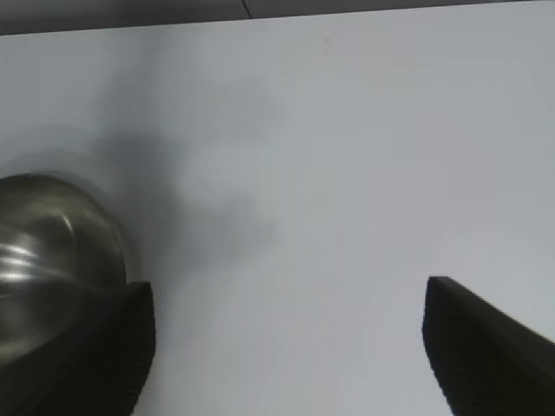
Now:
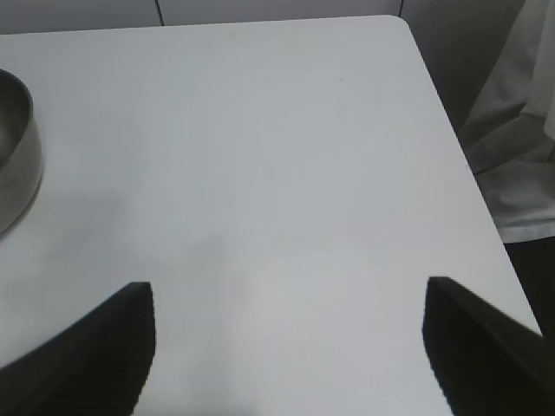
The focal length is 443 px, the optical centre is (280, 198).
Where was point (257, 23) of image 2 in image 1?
[359, 62]
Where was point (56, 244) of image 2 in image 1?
[176, 339]
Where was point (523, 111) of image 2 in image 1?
out of view
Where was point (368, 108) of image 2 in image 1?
[467, 196]
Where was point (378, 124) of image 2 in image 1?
[475, 219]
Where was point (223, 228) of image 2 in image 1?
[311, 337]
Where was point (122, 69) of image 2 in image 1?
[224, 130]
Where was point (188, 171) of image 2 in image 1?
[282, 266]
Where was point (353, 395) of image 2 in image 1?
out of view
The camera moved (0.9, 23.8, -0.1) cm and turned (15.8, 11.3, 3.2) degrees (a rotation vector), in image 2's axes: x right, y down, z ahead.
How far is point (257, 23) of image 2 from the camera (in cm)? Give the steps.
Same point in image 1: (359, 62)
Lens distortion: small
With the camera's turn undone = (359, 62) rotated by (-15.8, -11.3, -3.2) degrees = (265, 188)
Disparity in y = 188 - 23 = 165 px
Pixels from centre = 188 - 198 = -10 px
Depth = (focal length · move down - pixels from centre · move ahead) / disparity = (443 · 23.8 - (-10) · (-0.1)) / 165 = (10543.4 - 1) / 165 = 10542.4 / 165 = 63.9 cm
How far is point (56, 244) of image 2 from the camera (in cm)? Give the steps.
Same point in image 1: (176, 339)
Lens distortion: small
With the camera's turn undone = (176, 339) rotated by (-15.8, -11.3, -3.2) degrees = (67, 519)
Disparity in y = 519 - 244 = 275 px
Pixels from centre = 519 - 198 = 321 px
Depth = (focal length · move down - pixels from centre · move ahead) / disparity = (443 · 23.8 - 321 · (-0.1)) / 275 = (10543.4 - (-32.1)) / 275 = 10575.5 / 275 = 38.5 cm
